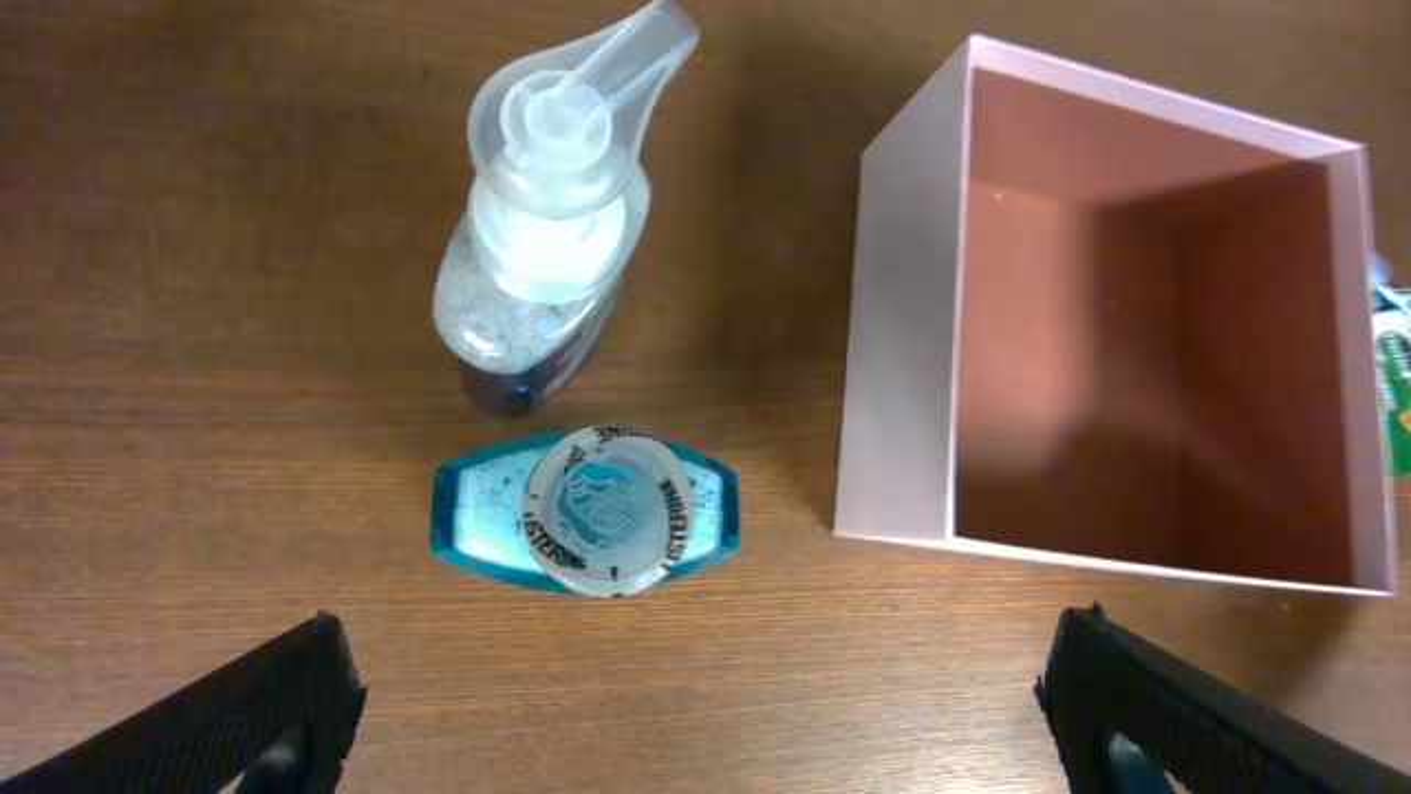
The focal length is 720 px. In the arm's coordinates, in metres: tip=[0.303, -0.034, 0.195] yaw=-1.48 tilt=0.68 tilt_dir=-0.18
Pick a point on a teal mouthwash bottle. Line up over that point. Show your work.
Teal mouthwash bottle: pixel (587, 512)
Going straight down, the gripper lands at: (596, 577)
Offset right in the image ≈ -0.014 m
Offset up in the image ≈ 0.019 m
Image right, in the arm's axes = (cos(yaw), sin(yaw)) = (cos(-1.48), sin(-1.48)) = (0.091, -0.996)
Image up, in the arm's axes = (-sin(yaw), cos(yaw)) = (0.996, 0.091)
Move = offset right × image right + offset up × image up = -0.014 × (0.091, -0.996) + 0.019 × (0.996, 0.091) = (0.018, 0.016) m
New position = tip + move = (0.303, -0.034) + (0.018, 0.016) = (0.321, -0.018) m
Length of the move = √(0.018² + 0.016²) = 0.024 m
Already lined up (within 0.02 m)? 0.024 ≥ 0.02, so no
